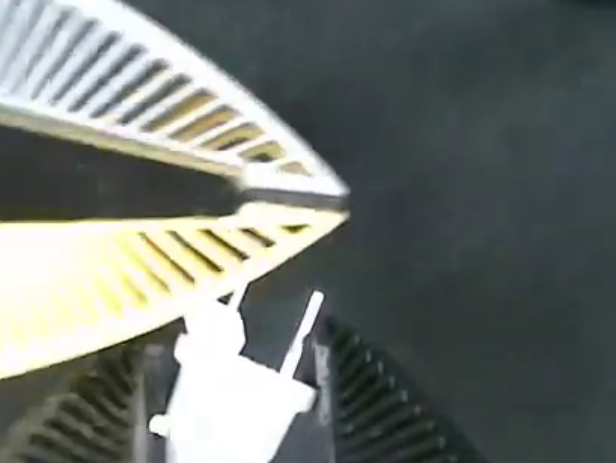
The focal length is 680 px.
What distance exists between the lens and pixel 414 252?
0.25 meters

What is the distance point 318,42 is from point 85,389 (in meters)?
0.14

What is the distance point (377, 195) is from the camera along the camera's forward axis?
23.8 cm

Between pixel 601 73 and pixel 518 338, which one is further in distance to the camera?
pixel 518 338

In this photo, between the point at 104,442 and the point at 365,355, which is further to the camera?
the point at 365,355

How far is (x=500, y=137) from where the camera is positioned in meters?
0.23

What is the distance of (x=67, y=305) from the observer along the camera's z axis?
0.10m

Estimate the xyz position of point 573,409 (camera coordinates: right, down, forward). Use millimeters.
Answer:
(102, 69, 269)

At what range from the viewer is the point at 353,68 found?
22.1cm

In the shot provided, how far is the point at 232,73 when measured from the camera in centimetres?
21.6

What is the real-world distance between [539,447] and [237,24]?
197mm

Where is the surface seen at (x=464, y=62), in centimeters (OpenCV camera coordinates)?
(5.0, -5.4, 22.2)

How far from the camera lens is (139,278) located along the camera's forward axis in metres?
0.10

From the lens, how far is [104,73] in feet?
0.33

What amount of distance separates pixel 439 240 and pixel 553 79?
0.07m

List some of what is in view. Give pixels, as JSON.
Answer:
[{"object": "white plug", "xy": [214, 435]}]

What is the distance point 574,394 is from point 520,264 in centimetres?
5.9

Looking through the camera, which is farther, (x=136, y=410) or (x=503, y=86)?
(x=503, y=86)
